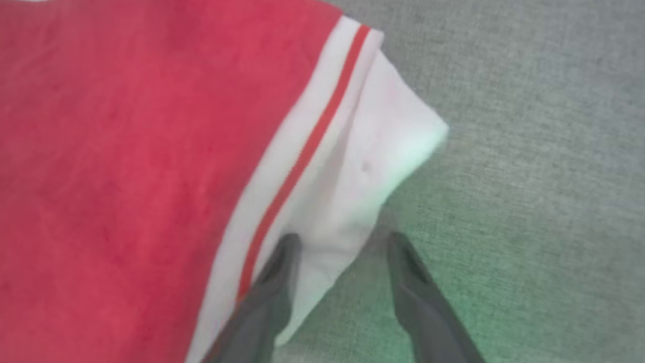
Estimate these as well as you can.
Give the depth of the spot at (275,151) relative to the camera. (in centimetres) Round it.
The depth is 10 centimetres.
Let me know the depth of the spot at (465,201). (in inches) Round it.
4 inches from the camera.
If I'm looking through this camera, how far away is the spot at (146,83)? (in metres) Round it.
Approximately 0.11 metres.
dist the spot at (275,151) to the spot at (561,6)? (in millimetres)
Looks like 120 millimetres.
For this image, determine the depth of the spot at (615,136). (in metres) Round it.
It's 0.10 metres away.
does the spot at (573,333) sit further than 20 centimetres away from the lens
no
